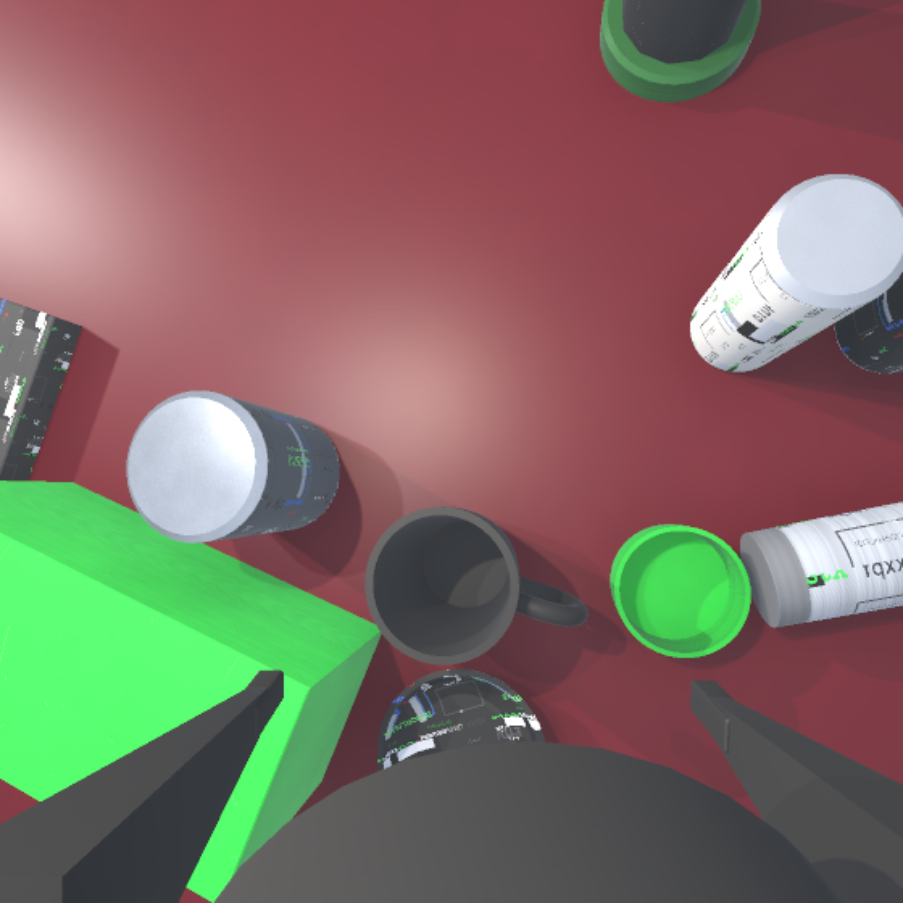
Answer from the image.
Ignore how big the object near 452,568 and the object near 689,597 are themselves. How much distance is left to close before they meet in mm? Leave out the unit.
19
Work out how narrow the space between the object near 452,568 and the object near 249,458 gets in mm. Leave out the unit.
57
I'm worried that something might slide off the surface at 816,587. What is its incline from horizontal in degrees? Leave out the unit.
10
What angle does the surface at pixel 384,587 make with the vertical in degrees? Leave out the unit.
3
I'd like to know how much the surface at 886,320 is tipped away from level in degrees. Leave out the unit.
90
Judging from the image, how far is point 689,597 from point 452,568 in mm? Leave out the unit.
139
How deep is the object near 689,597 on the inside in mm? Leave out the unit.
29
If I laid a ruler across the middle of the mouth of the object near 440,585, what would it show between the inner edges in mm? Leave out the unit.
66
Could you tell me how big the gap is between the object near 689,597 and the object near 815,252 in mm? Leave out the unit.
93
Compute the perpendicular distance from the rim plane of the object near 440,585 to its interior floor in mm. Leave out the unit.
87
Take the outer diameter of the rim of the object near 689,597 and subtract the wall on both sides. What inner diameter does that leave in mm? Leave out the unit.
64
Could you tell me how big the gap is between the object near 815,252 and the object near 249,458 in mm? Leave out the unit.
227
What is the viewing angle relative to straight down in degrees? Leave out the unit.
10
